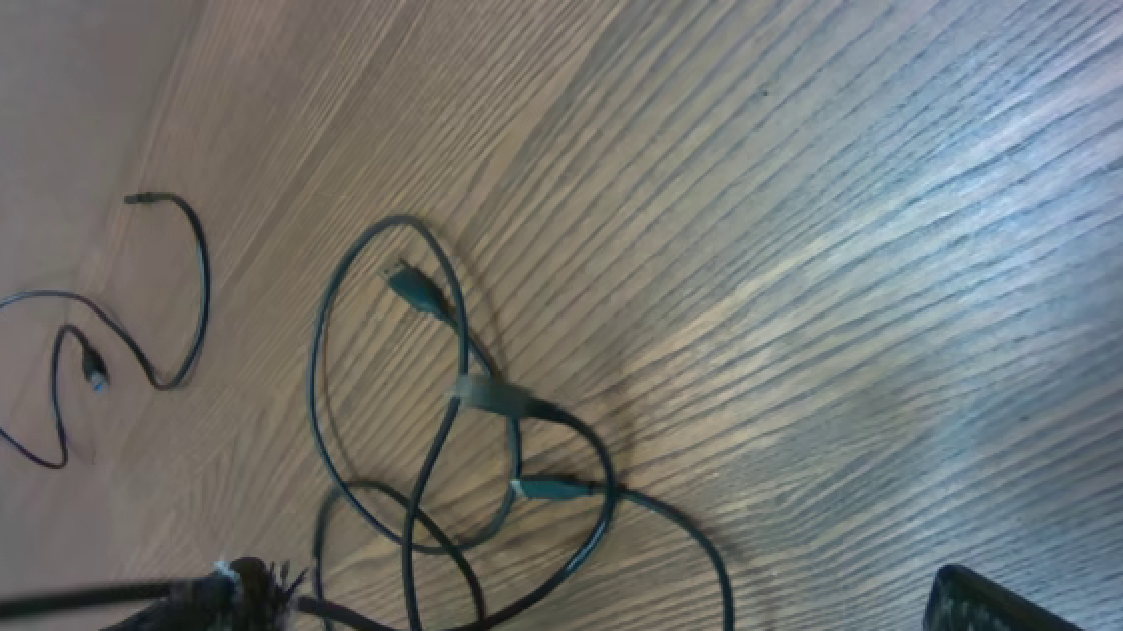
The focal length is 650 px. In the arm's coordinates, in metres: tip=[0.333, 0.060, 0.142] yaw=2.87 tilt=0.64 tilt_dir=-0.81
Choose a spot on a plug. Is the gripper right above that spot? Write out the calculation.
Plug: pixel (407, 279)
Going straight down, the gripper lands at: (855, 415)
Error right in the picture ~ -0.226 m
Error up in the picture ~ 0.046 m
Picture right, in the arm's axes = (cos(yaw), sin(yaw)) = (cos(2.87), sin(2.87)) = (-0.963, 0.268)
Picture up, in the arm's axes = (-sin(yaw), cos(yaw)) = (-0.268, -0.963)
Move = error right * picture right + error up * picture up = -0.226 * (-0.963, 0.268) + 0.046 * (-0.268, -0.963) = (0.205, -0.105) m
Goal = tip + move = (0.333, 0.060) + (0.205, -0.105) = (0.538, -0.045) m
Distance to move = sqrt(0.205**2 + (-0.105)**2) = 0.230 m
Lined up (within 0.02 m)? 0.230 >= 0.02, so no
